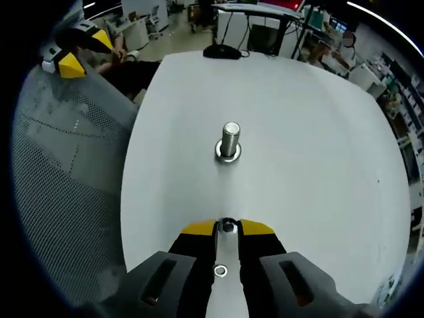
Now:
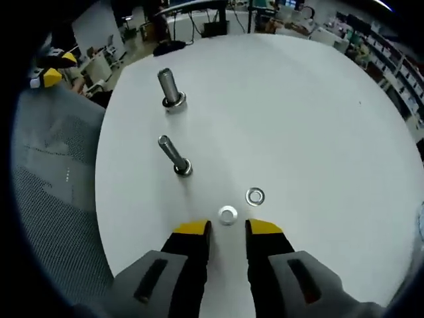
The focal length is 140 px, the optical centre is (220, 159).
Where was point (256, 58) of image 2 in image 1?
[309, 107]
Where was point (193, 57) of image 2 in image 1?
[248, 79]
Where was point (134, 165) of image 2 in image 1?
[171, 206]
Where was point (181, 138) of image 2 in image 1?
[225, 197]
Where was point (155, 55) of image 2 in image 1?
[205, 55]
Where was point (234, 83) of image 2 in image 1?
[285, 141]
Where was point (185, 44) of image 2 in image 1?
[240, 55]
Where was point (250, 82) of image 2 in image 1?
[299, 144]
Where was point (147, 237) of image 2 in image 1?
hidden
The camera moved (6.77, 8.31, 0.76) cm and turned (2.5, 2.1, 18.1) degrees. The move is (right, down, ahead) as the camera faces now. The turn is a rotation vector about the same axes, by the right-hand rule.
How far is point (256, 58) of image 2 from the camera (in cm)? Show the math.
In image 1: (309, 107)
Lens distortion: too large to triangulate
Estimated depth: about 28.1 cm
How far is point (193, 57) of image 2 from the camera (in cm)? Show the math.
In image 1: (248, 79)
Lens distortion: too large to triangulate
Estimated depth: about 29.6 cm
